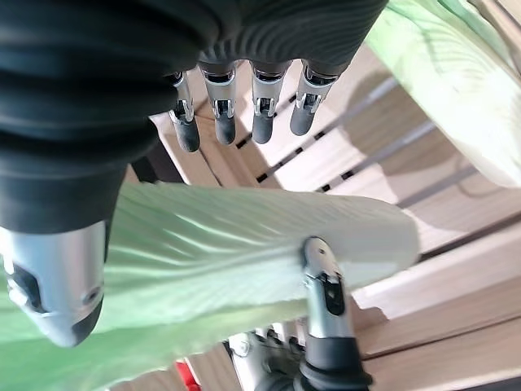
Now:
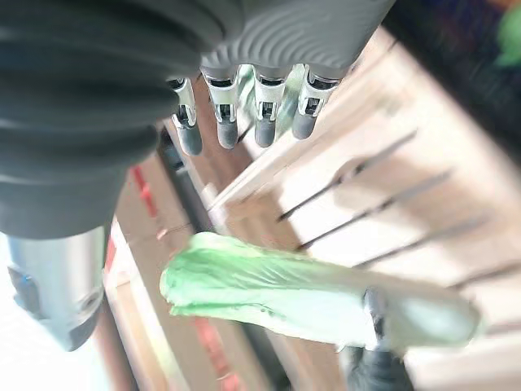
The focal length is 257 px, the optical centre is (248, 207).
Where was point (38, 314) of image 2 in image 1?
on the gripper
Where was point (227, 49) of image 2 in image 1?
on the gripper
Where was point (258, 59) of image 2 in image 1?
on the gripper
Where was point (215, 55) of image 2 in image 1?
on the gripper
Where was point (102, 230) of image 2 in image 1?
on the gripper
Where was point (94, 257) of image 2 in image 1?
on the gripper
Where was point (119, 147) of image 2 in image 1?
on the gripper
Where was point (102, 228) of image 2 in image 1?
on the gripper
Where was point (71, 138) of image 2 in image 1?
on the gripper
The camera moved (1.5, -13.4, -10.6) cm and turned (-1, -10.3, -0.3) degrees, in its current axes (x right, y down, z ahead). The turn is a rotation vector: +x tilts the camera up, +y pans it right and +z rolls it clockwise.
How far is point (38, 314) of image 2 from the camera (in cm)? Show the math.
Match in image 1: it moves with the camera, so can't triangulate
Estimated depth ≈ 7.2 cm
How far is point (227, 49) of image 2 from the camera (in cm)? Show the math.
Match in image 1: it moves with the camera, so can't triangulate
Estimated depth ≈ 7.5 cm
